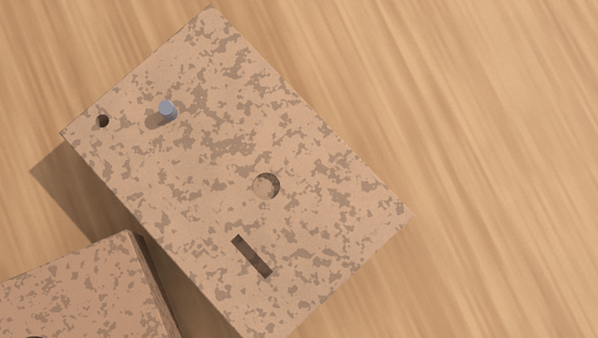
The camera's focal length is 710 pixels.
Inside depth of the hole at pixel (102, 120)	0.8 cm
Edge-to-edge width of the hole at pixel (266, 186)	1.1 cm
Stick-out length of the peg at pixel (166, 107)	0.9 cm
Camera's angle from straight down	10 deg
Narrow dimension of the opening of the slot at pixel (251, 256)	0.4 cm
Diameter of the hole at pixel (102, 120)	0.5 cm
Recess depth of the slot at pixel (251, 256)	0.5 cm
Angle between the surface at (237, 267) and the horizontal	0 deg
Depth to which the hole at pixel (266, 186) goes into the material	0.3 cm
